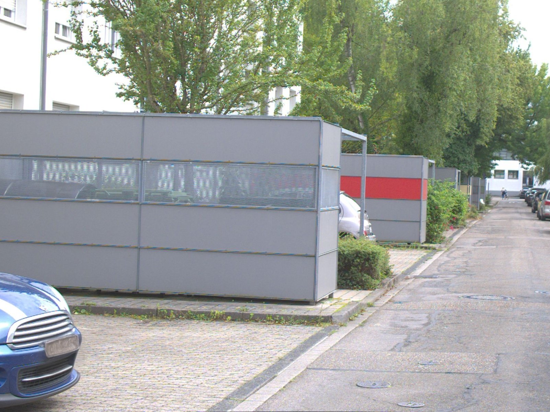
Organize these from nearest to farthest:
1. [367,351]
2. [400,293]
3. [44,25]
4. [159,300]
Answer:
[367,351] → [159,300] → [400,293] → [44,25]

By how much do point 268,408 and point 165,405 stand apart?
716mm

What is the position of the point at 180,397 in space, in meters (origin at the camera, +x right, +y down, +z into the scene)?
(-0.68, 1.38, 8.55)

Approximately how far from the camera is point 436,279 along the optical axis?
66.2ft

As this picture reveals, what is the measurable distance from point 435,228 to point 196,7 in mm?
15307

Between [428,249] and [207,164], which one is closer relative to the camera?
[207,164]

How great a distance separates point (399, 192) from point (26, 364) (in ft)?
76.6

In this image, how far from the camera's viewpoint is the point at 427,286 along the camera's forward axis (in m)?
18.6

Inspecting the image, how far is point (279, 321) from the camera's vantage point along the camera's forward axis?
520 inches

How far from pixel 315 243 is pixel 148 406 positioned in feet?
20.7

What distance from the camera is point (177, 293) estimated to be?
15.4 meters

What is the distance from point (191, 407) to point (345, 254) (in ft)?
31.1

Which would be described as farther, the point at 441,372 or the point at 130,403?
the point at 441,372

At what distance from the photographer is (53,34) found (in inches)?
1055

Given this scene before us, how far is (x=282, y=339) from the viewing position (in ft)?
38.9

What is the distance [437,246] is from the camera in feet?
96.8

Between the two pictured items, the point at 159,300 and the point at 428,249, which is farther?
the point at 428,249

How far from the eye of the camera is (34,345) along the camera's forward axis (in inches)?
293

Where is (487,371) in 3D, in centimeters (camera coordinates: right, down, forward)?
(179, 138, 988)

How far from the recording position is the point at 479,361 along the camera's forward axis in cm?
1039

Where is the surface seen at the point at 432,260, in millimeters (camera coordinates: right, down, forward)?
(3353, 1158, 24984)

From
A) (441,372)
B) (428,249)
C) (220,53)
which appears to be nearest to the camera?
(441,372)

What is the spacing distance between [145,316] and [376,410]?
233 inches
